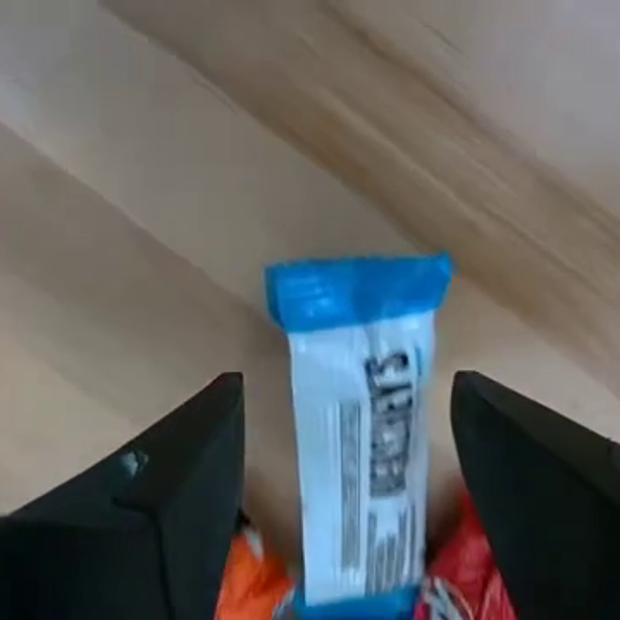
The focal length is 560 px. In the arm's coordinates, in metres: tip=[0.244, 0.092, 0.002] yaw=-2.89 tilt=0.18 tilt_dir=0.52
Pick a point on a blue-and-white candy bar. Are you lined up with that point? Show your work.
Blue-and-white candy bar: at (360, 438)
Spot straight below the gripper: (365, 400)
Gap right in the picture ~ 0.001 m
Gap up in the picture ~ -0.001 m
Picture right, in the arm's axes = (cos(yaw), sin(yaw)) = (cos(-2.89), sin(-2.89)) = (-0.969, -0.249)
Picture up, in the arm's axes = (-sin(yaw), cos(yaw)) = (0.249, -0.969)
Move = gap right * picture right + gap up * picture up = 0.001 * (-0.969, -0.249) + (-0.001) * (0.249, -0.969) = (-0.001, 0.001) m
Target = tip + move = (0.244, 0.092) + (-0.001, 0.001) = (0.243, 0.093) m
Distance to move = sqrt((-0.001)**2 + 0.001**2) = 0.001 m
Lined up (within 0.02 m)? 0.001 < 0.02, so yes
